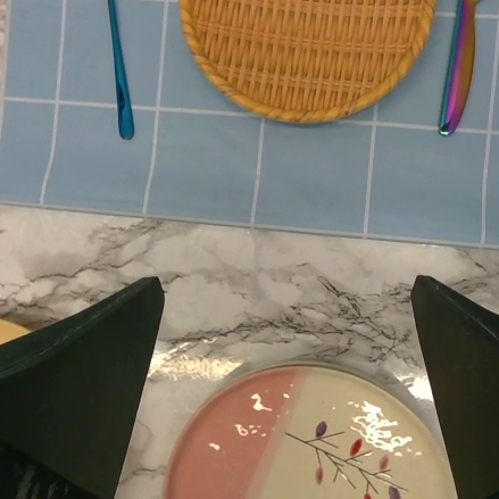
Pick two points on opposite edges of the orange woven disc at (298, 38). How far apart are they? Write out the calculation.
True span ≈ 16.7 cm
Edges: (185, 38), (427, 38)
Span in the image = 427 - 185 = 242 px
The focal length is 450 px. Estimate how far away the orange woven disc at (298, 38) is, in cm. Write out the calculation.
Distance = focal length · true span / span in the image = 450 · 16.7 / 242 = 31.1 cm
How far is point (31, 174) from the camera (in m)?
0.345
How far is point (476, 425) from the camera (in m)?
0.095
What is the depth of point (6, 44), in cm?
34.9
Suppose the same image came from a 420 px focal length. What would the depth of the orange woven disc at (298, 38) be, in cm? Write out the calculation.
Distance = focal length · true span / span in the image = 420 · 16.7 / 242 = 29.0 cm
